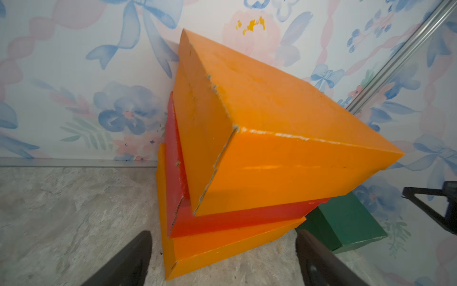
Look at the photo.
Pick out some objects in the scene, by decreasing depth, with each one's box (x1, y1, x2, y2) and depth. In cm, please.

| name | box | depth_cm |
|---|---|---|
| green box | [296, 192, 388, 254] | 45.5 |
| orange box | [156, 144, 305, 280] | 25.1 |
| orange box | [174, 30, 403, 216] | 11.2 |

